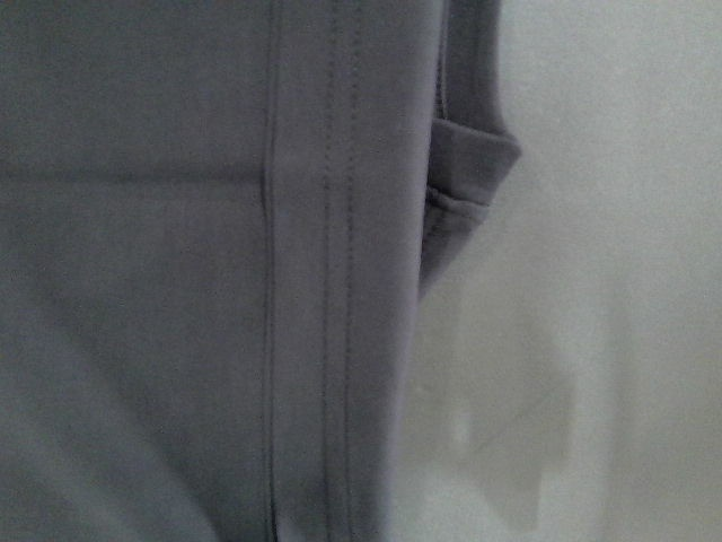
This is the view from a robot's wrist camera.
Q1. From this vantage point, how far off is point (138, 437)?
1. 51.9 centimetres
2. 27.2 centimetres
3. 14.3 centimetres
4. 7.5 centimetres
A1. 3.

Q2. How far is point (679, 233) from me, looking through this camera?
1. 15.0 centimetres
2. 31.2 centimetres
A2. 1.

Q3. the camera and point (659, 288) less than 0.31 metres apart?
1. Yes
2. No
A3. 1.

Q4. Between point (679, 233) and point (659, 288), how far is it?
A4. 1.7 centimetres.

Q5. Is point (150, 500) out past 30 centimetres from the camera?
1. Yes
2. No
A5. 2.

